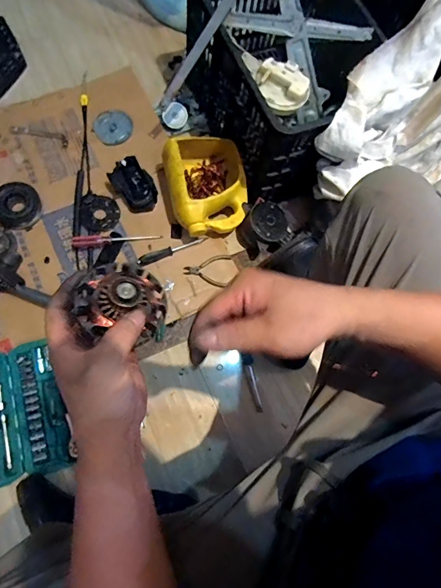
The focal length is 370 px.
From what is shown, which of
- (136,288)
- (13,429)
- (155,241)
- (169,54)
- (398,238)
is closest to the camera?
(136,288)

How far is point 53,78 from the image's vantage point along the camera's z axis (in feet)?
3.449

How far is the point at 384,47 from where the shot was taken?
2.515ft

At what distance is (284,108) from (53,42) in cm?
79.0

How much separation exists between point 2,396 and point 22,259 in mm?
301

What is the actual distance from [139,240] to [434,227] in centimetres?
62.1

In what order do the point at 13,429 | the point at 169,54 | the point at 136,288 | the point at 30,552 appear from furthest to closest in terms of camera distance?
the point at 169,54
the point at 13,429
the point at 30,552
the point at 136,288

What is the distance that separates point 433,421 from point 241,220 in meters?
0.587

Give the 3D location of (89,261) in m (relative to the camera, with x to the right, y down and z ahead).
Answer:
(-0.302, -0.075, 0.858)

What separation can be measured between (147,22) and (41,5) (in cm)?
31.9

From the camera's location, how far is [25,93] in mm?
1001

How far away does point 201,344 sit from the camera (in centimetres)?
27.7

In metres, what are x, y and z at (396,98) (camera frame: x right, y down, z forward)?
(0.352, -0.391, 0.741)

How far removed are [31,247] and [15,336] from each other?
0.696ft

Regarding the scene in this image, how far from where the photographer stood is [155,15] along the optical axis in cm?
111.7

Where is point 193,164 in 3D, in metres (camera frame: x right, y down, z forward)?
(-0.068, -0.328, 0.936)

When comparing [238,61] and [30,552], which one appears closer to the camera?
[30,552]

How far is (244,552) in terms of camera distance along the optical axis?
0.376 metres

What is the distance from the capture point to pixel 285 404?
820 millimetres

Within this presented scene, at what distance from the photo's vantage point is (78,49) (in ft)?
3.554

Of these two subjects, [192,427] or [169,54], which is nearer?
[192,427]

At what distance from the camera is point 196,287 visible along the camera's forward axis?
0.859m

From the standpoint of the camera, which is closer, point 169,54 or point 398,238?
point 398,238
